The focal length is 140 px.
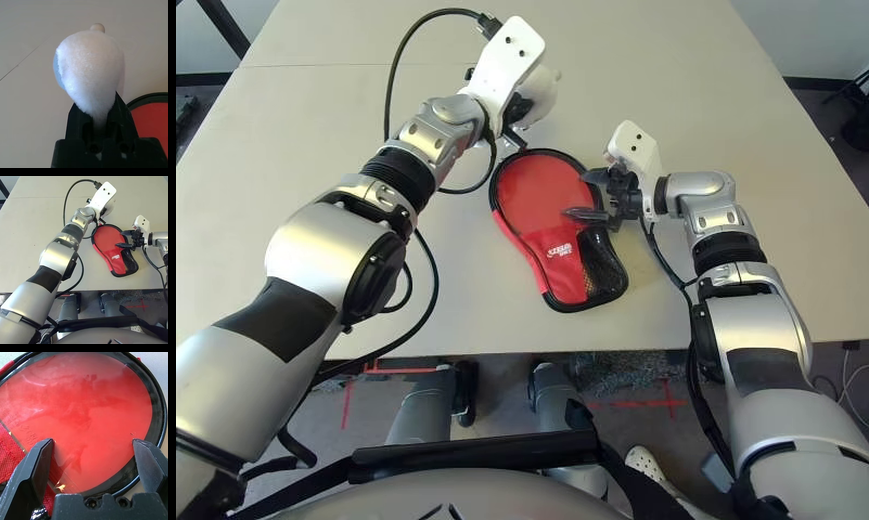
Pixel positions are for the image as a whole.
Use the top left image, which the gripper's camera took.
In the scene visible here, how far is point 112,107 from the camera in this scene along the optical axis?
3.63 inches

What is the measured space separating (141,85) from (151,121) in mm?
59

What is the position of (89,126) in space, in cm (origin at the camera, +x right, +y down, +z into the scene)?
(0.4, 2.6, 8.4)

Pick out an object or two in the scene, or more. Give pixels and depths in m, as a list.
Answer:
- fluffy white ball (90, 66): 0.085 m

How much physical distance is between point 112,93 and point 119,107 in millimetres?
11

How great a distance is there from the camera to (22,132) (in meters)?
0.223

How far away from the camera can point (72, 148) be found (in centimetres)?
6.2

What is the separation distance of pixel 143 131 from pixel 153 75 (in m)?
0.094

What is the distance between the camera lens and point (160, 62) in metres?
0.235

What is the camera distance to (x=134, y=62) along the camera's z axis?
0.248 m

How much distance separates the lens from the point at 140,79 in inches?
8.91

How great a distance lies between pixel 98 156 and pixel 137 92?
17.7cm

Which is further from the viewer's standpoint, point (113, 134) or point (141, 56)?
point (141, 56)

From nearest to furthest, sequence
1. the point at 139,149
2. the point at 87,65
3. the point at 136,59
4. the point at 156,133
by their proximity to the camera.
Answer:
the point at 139,149, the point at 87,65, the point at 156,133, the point at 136,59

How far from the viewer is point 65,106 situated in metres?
0.231

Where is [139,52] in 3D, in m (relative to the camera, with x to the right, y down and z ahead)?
(0.105, -0.059, 0.257)

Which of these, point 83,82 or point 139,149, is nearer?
point 139,149

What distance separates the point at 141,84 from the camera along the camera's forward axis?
22.1cm
